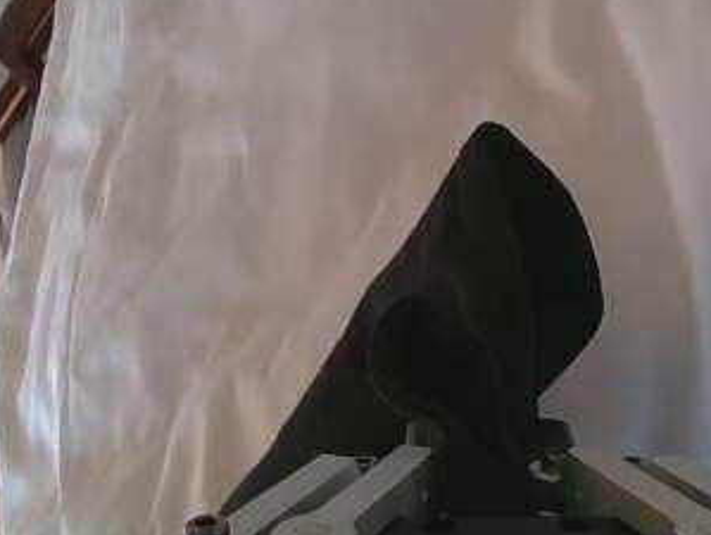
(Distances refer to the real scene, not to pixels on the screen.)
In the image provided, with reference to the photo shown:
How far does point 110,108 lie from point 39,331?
18.2cm

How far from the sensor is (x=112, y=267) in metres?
0.594

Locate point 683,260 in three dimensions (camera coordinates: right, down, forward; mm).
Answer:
(94, -2, 260)

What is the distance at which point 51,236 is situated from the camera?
2.589ft

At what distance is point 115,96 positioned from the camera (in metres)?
0.740

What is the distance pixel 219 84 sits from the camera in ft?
1.866

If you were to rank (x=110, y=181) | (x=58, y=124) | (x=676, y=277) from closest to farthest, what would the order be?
(x=676, y=277)
(x=110, y=181)
(x=58, y=124)

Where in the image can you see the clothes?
(488,277)

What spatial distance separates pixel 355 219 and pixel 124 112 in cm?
35.2

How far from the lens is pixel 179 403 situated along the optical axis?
18.88 inches

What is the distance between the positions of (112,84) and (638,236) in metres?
0.572

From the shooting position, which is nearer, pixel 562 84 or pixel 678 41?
pixel 678 41

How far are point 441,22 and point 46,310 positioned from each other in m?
0.416

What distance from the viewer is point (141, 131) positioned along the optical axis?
25.56 inches

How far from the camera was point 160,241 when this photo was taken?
555 mm

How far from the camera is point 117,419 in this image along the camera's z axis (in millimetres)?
529

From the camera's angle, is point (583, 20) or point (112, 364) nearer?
point (583, 20)

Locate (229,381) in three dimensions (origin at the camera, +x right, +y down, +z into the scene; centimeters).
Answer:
(-5.7, 5.2, 43.6)
